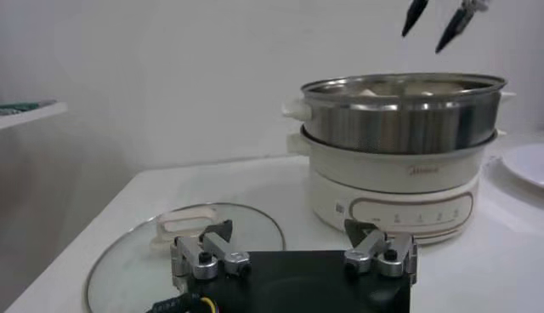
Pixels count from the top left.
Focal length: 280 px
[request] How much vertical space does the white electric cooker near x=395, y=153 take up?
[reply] 219 millimetres
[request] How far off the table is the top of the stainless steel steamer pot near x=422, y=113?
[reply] 220 millimetres
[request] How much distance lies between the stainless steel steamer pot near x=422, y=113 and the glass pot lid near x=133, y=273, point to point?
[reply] 437 millimetres
